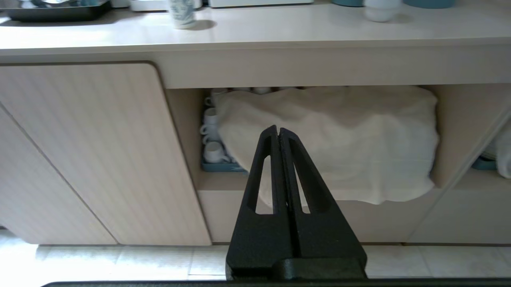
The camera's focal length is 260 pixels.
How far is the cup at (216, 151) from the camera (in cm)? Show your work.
True size ~ 7.3 cm
Edge pixels: (216, 141), (216, 162)
Size in pixels = 162 - 141 = 21 px
Depth = focal length * true size / size in pixels = 260 * 7.3 / 21 = 90.4 cm
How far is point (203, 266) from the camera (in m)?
1.067
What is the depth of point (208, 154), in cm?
88.8
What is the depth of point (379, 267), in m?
1.048
